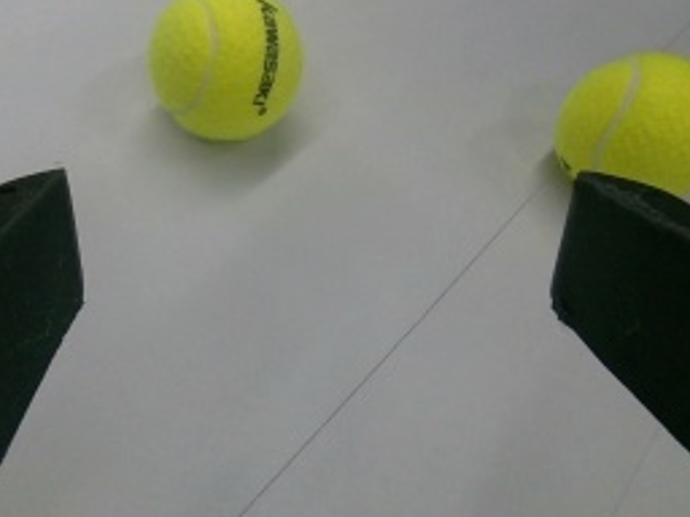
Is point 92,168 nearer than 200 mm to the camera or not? No
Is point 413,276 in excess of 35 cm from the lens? No
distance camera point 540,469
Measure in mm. Approximately 215 mm
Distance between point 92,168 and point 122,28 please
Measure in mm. Approximately 97 mm
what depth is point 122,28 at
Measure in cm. Approximately 29.4 cm
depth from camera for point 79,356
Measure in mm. Approximately 197 mm
